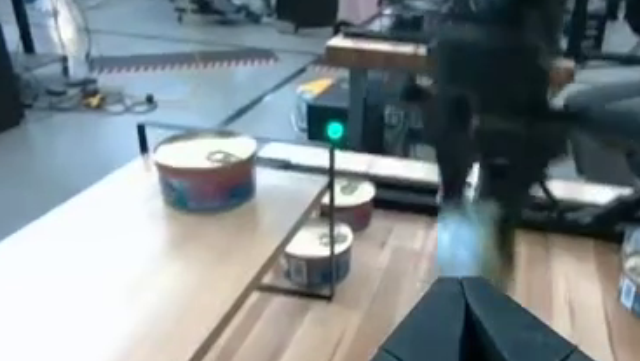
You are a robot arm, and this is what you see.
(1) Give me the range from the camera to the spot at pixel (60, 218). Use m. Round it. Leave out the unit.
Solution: 0.49
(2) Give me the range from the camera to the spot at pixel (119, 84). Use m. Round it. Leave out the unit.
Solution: 4.04
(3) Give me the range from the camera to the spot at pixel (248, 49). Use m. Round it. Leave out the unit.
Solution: 4.92
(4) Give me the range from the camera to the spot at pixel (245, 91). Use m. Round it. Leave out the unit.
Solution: 3.94
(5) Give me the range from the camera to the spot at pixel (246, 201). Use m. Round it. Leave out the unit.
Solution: 0.51
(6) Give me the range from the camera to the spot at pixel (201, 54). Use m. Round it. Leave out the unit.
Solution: 4.73
